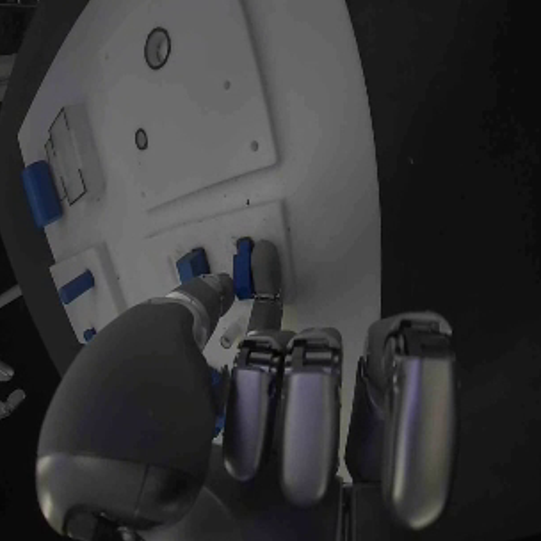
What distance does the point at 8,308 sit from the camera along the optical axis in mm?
849

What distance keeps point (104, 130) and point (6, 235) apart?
0.508 meters

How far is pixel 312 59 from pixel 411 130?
0.186 ft

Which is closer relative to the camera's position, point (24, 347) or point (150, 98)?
point (150, 98)

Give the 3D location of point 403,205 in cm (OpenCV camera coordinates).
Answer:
(7.2, -2.9, 12.3)

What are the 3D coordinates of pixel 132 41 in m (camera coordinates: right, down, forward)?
(-0.083, -0.128, 0.120)

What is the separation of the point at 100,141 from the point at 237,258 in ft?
0.502

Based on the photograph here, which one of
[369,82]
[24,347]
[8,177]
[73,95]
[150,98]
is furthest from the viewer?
[24,347]

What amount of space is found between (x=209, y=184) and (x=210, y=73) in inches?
2.05

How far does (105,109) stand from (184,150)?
0.092 m

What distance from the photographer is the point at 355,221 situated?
0.425 ft

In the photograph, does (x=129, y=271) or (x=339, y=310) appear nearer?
(x=339, y=310)

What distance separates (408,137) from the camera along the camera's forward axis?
0.365 ft

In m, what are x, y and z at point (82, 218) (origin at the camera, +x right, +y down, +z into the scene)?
(-0.195, -0.051, 0.204)

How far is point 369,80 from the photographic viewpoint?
0.353 feet

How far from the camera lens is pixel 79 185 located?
16.2 centimetres

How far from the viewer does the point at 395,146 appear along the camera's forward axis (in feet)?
0.376

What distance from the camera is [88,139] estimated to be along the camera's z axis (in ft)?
0.528

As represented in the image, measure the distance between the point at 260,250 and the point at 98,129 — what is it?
16.6cm

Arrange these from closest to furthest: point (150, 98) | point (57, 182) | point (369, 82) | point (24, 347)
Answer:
1. point (369, 82)
2. point (150, 98)
3. point (57, 182)
4. point (24, 347)

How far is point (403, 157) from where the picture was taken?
115mm

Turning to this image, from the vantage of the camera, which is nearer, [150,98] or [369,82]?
[369,82]

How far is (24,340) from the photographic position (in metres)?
0.929
